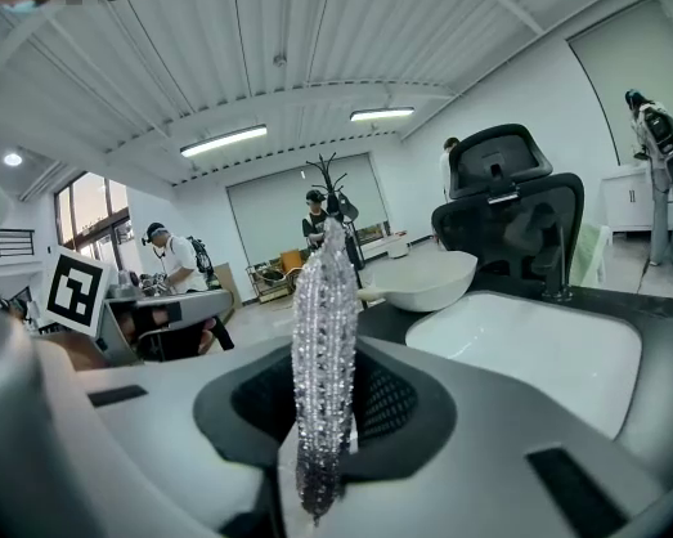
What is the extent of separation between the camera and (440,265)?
628 mm

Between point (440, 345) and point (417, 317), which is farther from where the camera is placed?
point (417, 317)

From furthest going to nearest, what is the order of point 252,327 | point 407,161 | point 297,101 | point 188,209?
point 407,161, point 188,209, point 252,327, point 297,101

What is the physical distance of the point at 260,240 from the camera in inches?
157.42

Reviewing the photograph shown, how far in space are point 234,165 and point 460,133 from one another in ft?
15.194

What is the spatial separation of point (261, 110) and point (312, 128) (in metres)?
1.403

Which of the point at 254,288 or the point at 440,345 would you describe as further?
the point at 254,288

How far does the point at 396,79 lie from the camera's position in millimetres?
1996

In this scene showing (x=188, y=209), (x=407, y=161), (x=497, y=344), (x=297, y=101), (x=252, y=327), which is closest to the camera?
(x=497, y=344)

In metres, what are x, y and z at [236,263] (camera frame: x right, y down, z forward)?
(-2.120, -0.085, 3.853)

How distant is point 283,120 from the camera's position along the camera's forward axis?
247.9cm

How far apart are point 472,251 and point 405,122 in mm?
4631

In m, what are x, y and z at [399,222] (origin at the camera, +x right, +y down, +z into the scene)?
(1.571, -1.141, 4.588)

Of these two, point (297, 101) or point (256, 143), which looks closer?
point (297, 101)

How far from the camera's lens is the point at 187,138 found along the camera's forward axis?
197.4cm

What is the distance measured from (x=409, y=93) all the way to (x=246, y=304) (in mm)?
4997

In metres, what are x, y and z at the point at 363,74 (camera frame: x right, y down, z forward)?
(0.373, -2.544, 1.802)

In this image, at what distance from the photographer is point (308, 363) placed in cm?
7.9

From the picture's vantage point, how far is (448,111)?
2.751m

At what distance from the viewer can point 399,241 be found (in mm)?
3940

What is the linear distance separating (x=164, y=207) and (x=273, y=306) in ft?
9.578

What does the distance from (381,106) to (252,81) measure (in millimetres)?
2340

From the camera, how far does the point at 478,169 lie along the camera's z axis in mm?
496
